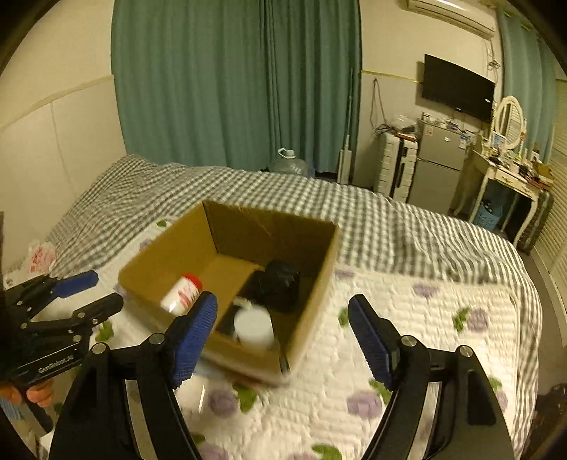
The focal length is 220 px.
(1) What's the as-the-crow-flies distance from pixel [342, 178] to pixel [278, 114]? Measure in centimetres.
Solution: 95.3 cm
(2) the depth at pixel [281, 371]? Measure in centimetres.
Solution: 16.0 cm
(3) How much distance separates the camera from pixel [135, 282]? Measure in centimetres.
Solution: 23.1 cm
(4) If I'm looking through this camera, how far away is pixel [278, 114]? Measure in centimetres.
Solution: 202.0 cm
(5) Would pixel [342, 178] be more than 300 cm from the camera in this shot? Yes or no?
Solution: no
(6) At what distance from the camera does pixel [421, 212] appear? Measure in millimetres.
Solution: 468 mm
